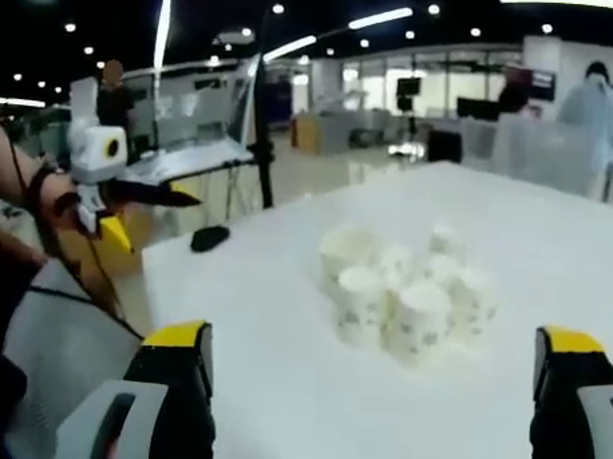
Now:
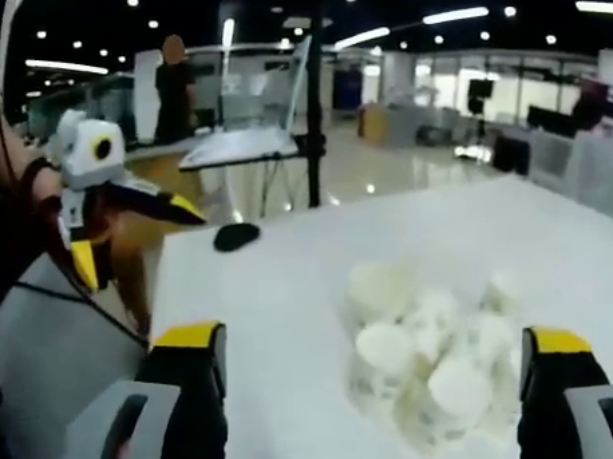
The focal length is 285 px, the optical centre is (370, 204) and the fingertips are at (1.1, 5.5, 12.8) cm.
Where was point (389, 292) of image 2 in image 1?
[356, 246]
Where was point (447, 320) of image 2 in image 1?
[405, 267]
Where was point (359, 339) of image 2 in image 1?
[341, 277]
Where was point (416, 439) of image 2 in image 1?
[400, 351]
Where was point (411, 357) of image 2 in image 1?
[383, 293]
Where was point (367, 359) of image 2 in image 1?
[350, 288]
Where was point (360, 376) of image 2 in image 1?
[346, 309]
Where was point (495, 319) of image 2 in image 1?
[444, 258]
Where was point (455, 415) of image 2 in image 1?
[427, 314]
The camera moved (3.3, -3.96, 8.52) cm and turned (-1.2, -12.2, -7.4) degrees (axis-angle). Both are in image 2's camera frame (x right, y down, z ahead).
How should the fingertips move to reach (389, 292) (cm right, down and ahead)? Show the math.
In image 1: (356, 246)
Lens distortion: small
With the camera's turn undone = (356, 246) rotated by (1.2, 12.2, 7.4) degrees = (412, 242)
Shift in y = 242 - 292 = -50 px
Pixels from centre = 242 - 204 = 38 px
Depth = (focal length * move down - pixels from centre * move ahead) / shift = (285 * (-3.96) - 38 * 8.52) / (-50) = (-1128.6 - 323.76) / (-50) = -1452.36 / (-50) = 29.0 cm
Right of the camera: about 2.0 cm
Down from the camera: about 9.3 cm
From the fingertips = (right, down, depth) - fingertips = (2.0, 9.3, 29.0) - (1.1, 5.5, 12.8) = (0.9, 3.8, 16.2) cm
Between the fingers? no
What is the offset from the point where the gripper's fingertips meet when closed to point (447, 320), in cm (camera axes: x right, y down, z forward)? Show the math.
In image 1: (405, 267)
Lens distortion: too large to triangulate
Depth by eye: about 27.9 cm
Right of the camera: about 8.2 cm
Down from the camera: about 12.4 cm
From the fingertips = (right, down, depth) - fingertips = (8.2, 12.4, 27.9) - (1.1, 5.5, 12.8) = (7.1, 6.9, 15.1) cm
Between the fingers? no
